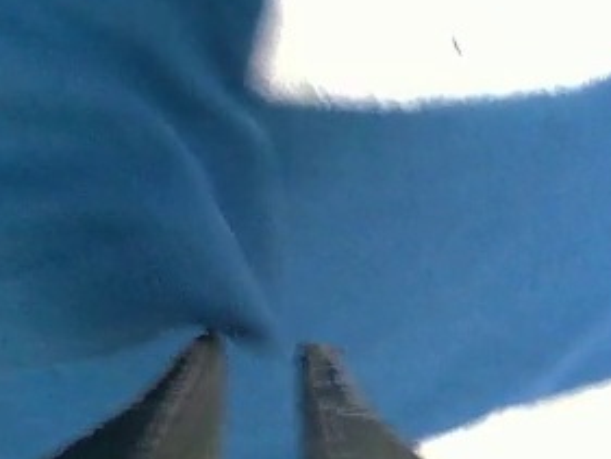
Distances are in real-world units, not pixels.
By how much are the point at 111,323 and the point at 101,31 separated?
0.217 ft

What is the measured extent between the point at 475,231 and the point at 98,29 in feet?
0.387

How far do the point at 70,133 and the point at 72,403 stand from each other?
6.8cm

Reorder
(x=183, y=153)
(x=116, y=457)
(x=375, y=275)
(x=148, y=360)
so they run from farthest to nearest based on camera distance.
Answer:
(x=375, y=275), (x=148, y=360), (x=183, y=153), (x=116, y=457)

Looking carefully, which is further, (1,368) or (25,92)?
(1,368)

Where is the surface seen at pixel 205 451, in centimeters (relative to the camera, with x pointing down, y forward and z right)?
(3.0, 11.4, -1.4)

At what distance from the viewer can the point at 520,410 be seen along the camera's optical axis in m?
0.289

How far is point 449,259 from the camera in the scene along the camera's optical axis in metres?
0.232

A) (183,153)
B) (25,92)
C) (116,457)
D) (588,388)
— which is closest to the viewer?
(116,457)

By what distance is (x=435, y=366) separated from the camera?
25.3 centimetres

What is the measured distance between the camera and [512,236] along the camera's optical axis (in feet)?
0.783

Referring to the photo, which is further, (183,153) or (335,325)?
(335,325)

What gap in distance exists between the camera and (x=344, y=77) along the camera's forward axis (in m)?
0.187

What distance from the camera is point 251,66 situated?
175 millimetres

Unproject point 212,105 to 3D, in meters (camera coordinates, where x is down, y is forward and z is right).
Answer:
(-0.025, 0.176, -0.019)

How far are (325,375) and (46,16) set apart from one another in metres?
0.082

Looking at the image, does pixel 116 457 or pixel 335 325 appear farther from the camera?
pixel 335 325

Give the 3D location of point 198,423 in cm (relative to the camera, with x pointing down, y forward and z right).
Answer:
(2.5, 10.8, -1.4)

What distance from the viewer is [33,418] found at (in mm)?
194

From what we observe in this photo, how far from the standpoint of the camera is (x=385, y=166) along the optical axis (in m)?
0.205

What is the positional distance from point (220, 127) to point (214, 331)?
0.170ft

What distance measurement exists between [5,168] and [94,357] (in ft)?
0.169

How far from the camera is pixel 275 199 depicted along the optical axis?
195 mm
